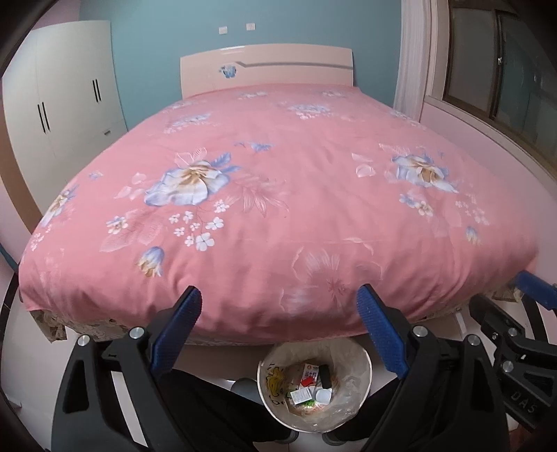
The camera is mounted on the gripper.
What's the camera's distance to the bed at (279,195)? Measure in millimeters.
384 mm

What depth would a depth sensor at the camera report for the bin at (364,362)? Measure in millimeters.
392 mm

closer one? pixel (346,236) / pixel (401,91)
pixel (346,236)

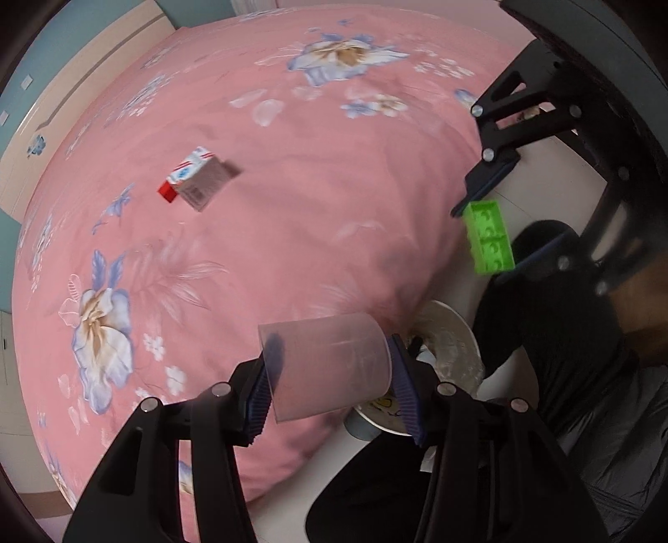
What's the camera's distance to the pink floral bedspread at (259,234)? Measure in millimeters.
227 mm

What depth would a depth sensor at the camera report for the round trash bin at (455,334)? Measure in millimeters.
469 mm

closer one? the green toy brick at (488,238) / the small red box at (167,192)
the green toy brick

